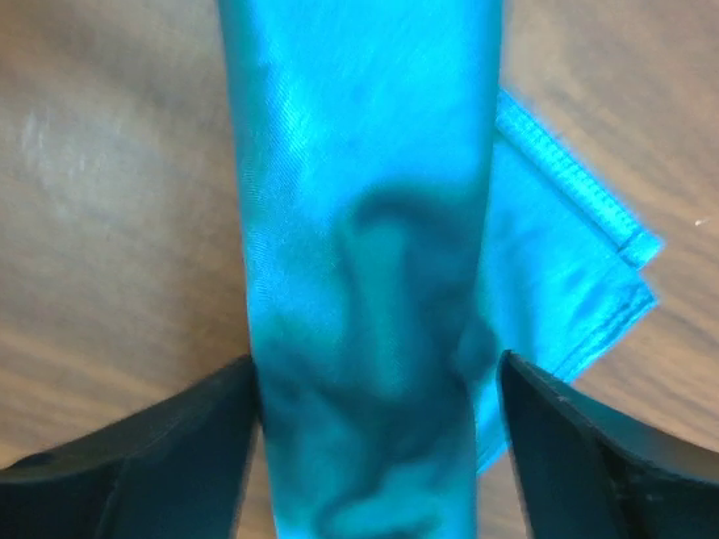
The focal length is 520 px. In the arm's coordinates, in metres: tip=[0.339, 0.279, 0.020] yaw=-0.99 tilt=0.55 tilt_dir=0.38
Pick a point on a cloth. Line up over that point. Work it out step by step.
Cloth: at (397, 264)
Where the gripper would land: (379, 364)
Offset right in the picture ≈ 0.002 m
Offset up in the picture ≈ 0.036 m
Picture right, in the arm's axes = (cos(yaw), sin(yaw)) = (cos(-0.99), sin(-0.99)) = (0.549, -0.836)
Picture up, in the arm's axes = (-sin(yaw), cos(yaw)) = (0.836, 0.549)
Move = offset right * picture right + offset up * picture up = 0.002 * (0.549, -0.836) + 0.036 * (0.836, 0.549) = (0.031, 0.018) m
Goal = tip + move = (0.339, 0.279) + (0.031, 0.018) = (0.370, 0.297) m
Length of the move = sqrt(0.031^2 + 0.018^2) = 0.036 m
Lined up before moving (within 0.02 m)? 0.036 >= 0.02, so no
